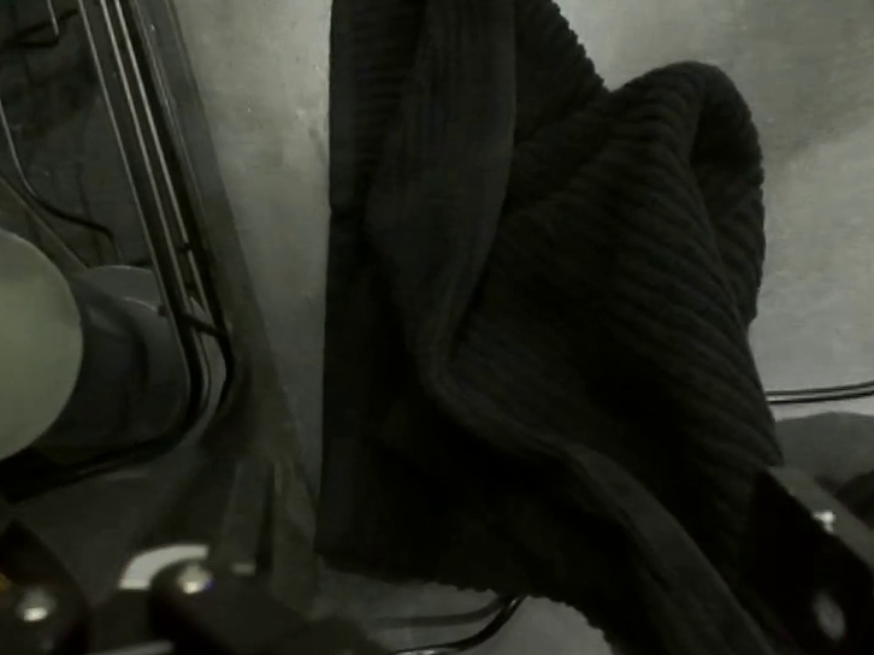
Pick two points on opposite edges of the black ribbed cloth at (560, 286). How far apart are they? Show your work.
Physical size ≈ 22.6 cm
Edge pixels: (552, 596), (568, 27)
Apparent size = √((568 - 552)² + (596 - 27)²) = 569 px
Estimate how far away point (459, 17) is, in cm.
34.3
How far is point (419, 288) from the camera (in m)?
0.318
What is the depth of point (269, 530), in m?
0.134
